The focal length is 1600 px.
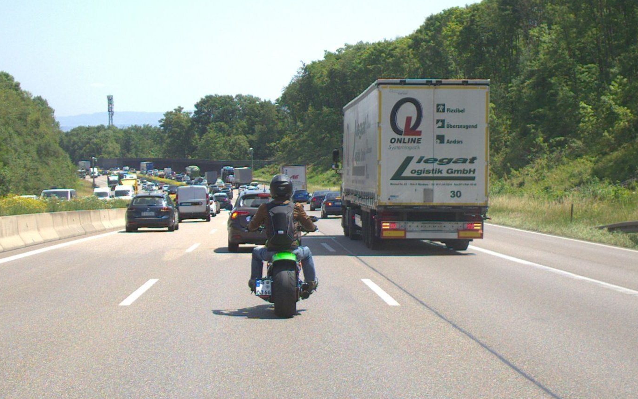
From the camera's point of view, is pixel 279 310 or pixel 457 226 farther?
pixel 457 226

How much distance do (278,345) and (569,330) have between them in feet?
11.9

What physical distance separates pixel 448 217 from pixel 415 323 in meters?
22.6

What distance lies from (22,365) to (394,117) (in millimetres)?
22869

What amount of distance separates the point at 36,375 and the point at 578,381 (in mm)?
4308

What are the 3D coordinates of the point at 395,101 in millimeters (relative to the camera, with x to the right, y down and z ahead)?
(1723, -2185, 35963)

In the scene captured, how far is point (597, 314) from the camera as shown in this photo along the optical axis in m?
19.1

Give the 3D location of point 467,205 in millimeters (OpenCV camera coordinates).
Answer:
(3339, 138, 35968)

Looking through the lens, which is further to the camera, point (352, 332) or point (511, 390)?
point (352, 332)

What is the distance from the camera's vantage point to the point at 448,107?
3590 cm

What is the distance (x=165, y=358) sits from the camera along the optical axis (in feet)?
45.8

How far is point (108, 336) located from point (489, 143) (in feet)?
69.1

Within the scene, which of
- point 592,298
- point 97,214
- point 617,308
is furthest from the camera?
point 97,214

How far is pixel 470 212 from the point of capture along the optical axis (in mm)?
37462

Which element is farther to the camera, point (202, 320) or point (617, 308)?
point (617, 308)

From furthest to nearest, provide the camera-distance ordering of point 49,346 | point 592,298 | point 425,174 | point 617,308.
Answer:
point 425,174
point 592,298
point 617,308
point 49,346

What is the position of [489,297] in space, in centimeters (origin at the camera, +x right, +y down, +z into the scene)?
(230, 132, 2170)

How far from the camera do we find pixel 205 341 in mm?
15477

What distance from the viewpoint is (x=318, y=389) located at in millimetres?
11863

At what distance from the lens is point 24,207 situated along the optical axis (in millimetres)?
40590

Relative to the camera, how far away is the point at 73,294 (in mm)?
22194

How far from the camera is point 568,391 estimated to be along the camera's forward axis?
39.2 ft

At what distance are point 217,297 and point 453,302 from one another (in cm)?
316
